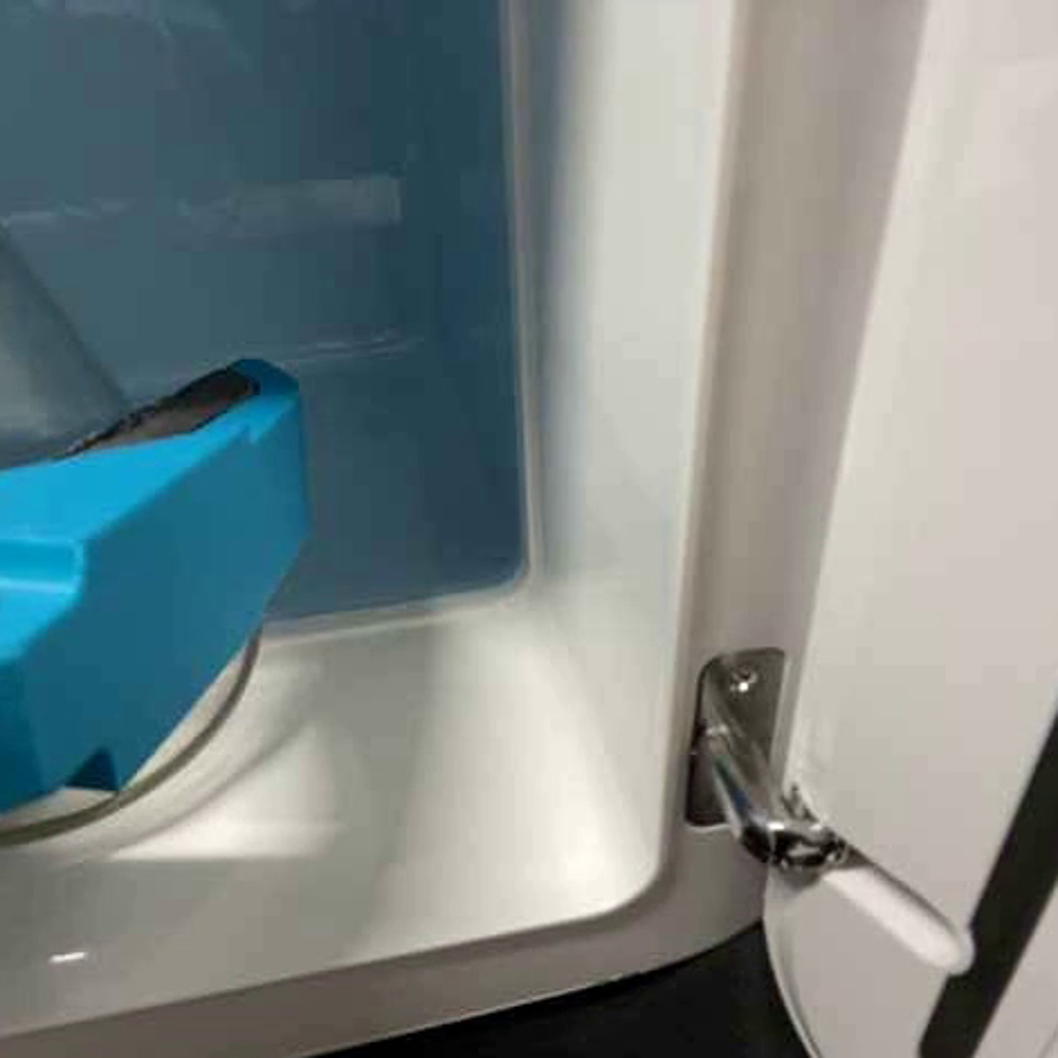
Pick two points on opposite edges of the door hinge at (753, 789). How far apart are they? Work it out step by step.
Real size ≈ 2.8 cm
Opposite edges: (711, 661), (779, 868)
Size in the image = √((779 - 711)² + (868 - 661)²) = 218 px
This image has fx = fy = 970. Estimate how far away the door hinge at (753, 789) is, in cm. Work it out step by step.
Distance = focal length × real size / size in the image = 970 × 2.8 / 218 = 12.5 cm
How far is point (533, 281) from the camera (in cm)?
17.6
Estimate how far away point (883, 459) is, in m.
0.10
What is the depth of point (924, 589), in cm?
10.2
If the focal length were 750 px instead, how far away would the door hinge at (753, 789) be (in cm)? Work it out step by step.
Distance = focal length × real size / size in the image = 750 × 2.8 / 218 = 9.6 cm
